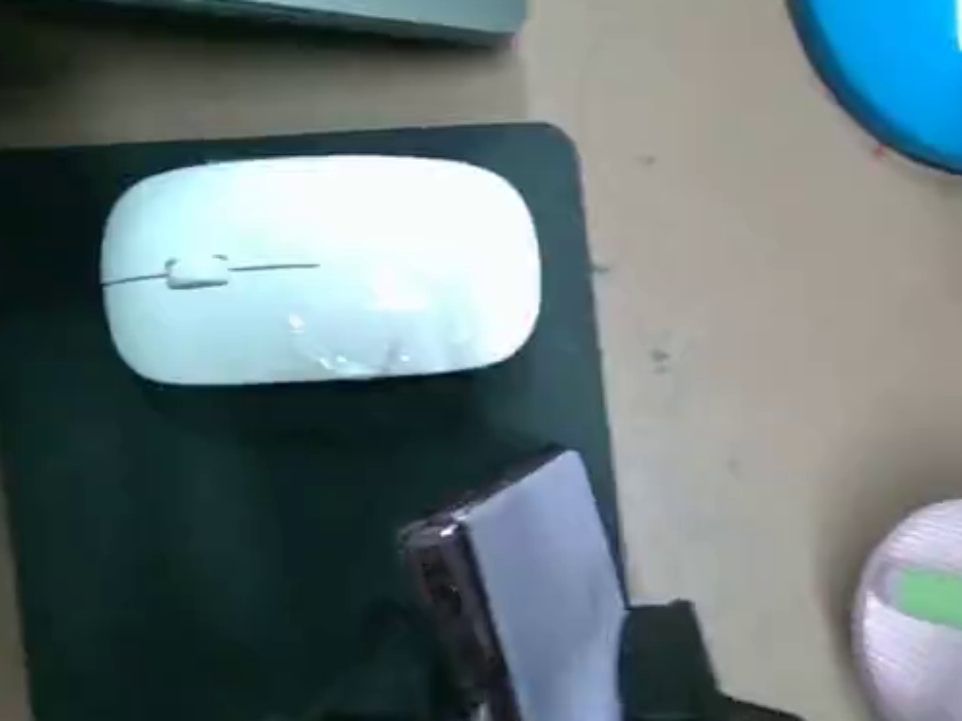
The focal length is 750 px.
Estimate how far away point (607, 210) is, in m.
0.228
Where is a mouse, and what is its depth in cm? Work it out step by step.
Position in the image: (323, 269)
Edges: (100, 278), (538, 259)
Apparent size = √((538 - 100)² + (278 - 259)²) = 438 px
Physical size ≈ 11.1 cm
Distance = focal length · physical size / apparent size = 750 · 11.1 / 438 = 19.0 cm
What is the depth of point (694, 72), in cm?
23.4
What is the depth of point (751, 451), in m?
0.236
